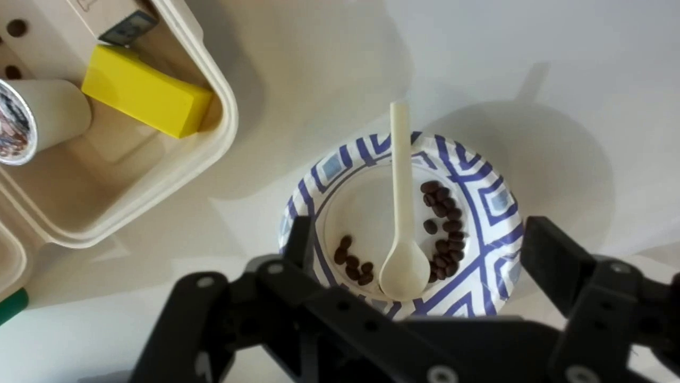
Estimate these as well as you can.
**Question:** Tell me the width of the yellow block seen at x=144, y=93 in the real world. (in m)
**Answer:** About 0.031m, judging by the image.

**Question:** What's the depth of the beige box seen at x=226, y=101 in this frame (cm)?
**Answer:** Maybe 21.8cm.

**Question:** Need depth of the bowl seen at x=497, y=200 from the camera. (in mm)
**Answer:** It's about 230mm away.

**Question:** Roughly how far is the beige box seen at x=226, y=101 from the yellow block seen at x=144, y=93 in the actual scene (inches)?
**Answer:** 2.0in or so.

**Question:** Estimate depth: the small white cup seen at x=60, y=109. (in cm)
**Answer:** It's about 23.1cm away.

